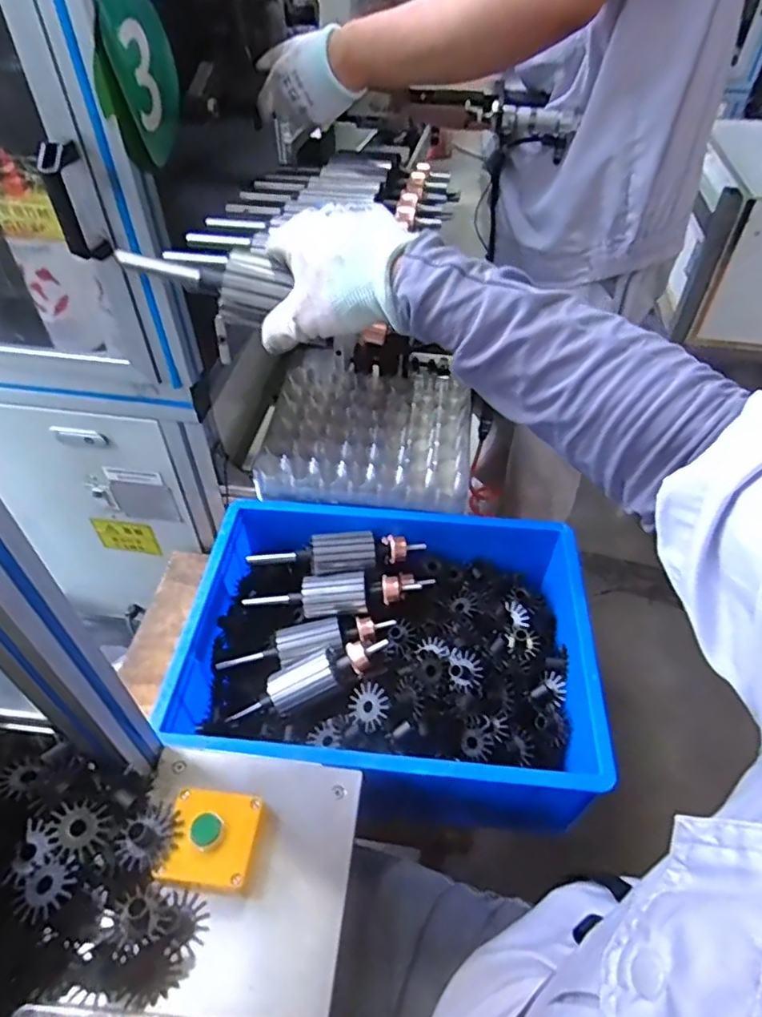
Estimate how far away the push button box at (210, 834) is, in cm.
51.5
